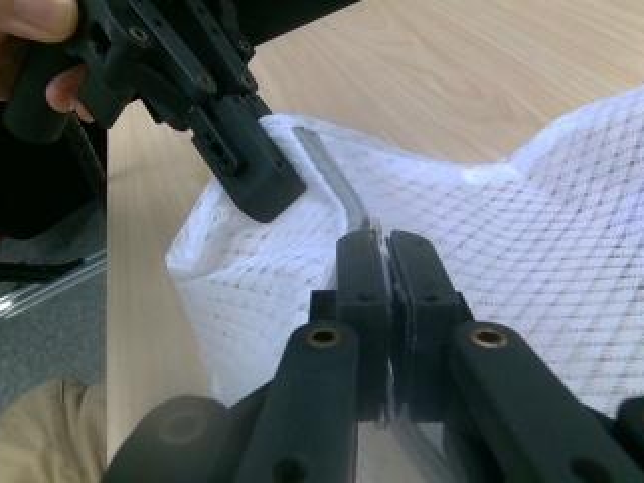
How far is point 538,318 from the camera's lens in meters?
0.162

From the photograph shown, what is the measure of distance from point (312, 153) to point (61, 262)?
1459 millimetres

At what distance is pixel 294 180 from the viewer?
0.138 meters

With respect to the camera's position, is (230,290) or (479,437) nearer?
(479,437)

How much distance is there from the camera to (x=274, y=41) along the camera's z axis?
41.0 centimetres

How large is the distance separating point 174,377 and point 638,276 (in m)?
0.198

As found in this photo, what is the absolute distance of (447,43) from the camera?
0.320 metres

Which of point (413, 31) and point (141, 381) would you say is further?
point (413, 31)

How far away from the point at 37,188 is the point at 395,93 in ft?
3.424

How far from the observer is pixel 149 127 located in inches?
14.34

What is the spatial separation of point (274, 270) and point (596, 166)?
145 millimetres

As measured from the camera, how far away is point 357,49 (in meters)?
0.354

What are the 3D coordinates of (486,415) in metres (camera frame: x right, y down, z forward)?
(0.021, 0.022, 0.055)

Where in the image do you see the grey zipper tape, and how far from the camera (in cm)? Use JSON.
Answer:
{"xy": [329, 176], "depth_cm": 13.8}

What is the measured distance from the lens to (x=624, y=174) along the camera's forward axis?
175mm

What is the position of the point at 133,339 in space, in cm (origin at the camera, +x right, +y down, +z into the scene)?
(-9.4, 4.9, 22.3)

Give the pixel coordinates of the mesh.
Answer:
(624, 202)

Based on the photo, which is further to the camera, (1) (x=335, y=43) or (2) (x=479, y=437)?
(1) (x=335, y=43)

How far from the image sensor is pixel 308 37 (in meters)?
0.394
